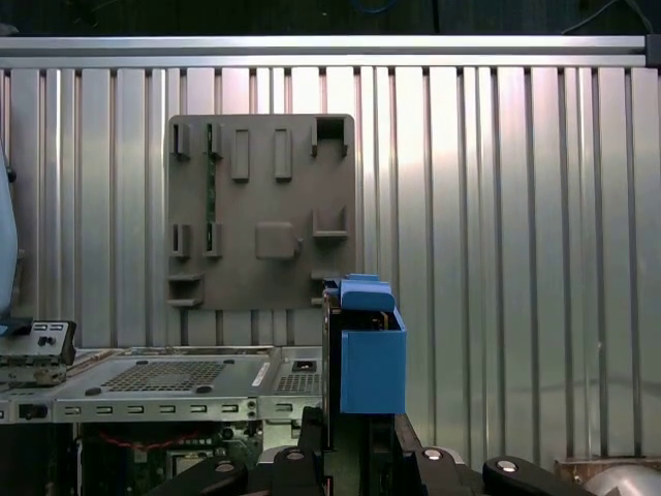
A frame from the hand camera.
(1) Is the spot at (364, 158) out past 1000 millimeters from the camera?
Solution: No.
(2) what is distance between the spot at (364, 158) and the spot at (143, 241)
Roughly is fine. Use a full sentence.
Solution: Measured point to point, the spot at (364, 158) and the spot at (143, 241) are 266 millimeters apart.
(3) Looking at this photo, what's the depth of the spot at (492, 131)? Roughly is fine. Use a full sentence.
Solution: From the viewpoint of this photo, the spot at (492, 131) is 469 millimeters away.
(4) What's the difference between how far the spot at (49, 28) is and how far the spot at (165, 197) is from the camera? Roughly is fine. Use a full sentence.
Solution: Along the optical axis, the spot at (49, 28) is offset behind the spot at (165, 197) by 830 millimeters.
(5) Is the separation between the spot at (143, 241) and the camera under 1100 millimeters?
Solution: Yes.
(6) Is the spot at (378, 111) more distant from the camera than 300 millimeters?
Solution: Yes.
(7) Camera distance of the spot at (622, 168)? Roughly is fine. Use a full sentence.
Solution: Seen from the camera, the spot at (622, 168) lies at a depth of 471 millimeters.
